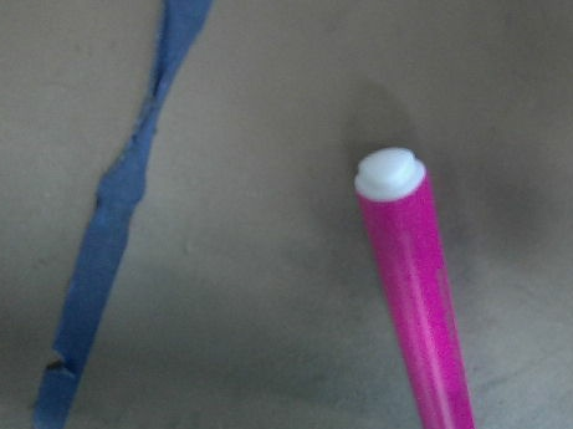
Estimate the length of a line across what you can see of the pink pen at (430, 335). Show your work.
True span ≈ 1.6 cm
Endpoints: (399, 344), (458, 329)
Span in the image = √((458 − 399)² + (344 − 329)²) = 61 px
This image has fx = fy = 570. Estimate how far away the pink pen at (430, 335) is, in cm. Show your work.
Depth = focal length × true span / span in the image = 570 × 1.6 / 61 = 15.0 cm
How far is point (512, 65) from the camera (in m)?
0.114
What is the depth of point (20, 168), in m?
0.127
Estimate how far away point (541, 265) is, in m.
0.144
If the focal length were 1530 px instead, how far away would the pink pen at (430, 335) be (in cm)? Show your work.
Depth = focal length × true span / span in the image = 1530 × 1.6 / 61 = 40.1 cm
